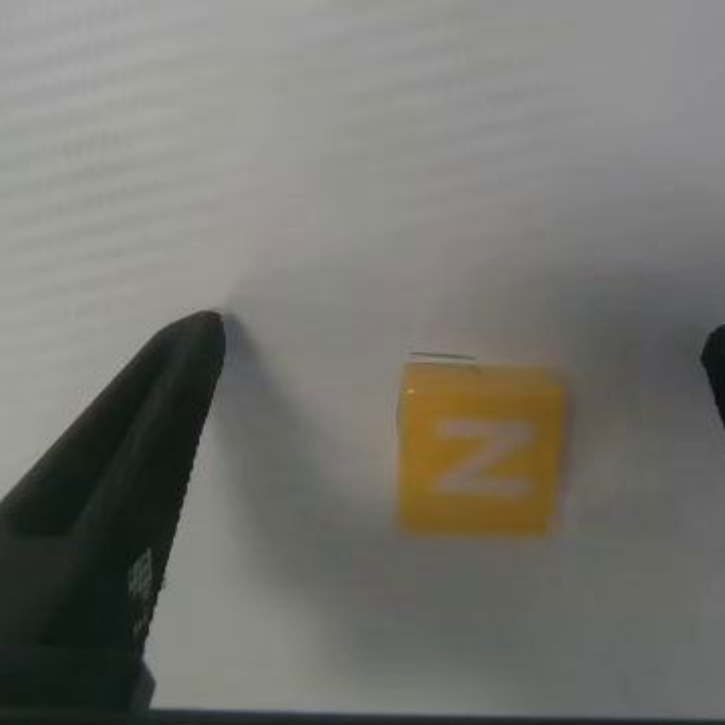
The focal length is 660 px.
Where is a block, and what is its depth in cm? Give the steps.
Location: (482, 413)
Endpoints: (478, 532), (483, 367)
Apparent size = sqrt((483 - 478)^2 + (532 - 367)^2) = 165 px
Physical size: about 3.1 cm
Distance from the camera = focal length * physical size / apparent size = 660 * 3.1 / 165 = 12.4 cm
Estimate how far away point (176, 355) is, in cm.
10.8
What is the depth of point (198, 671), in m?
0.15
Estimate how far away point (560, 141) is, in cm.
11.5
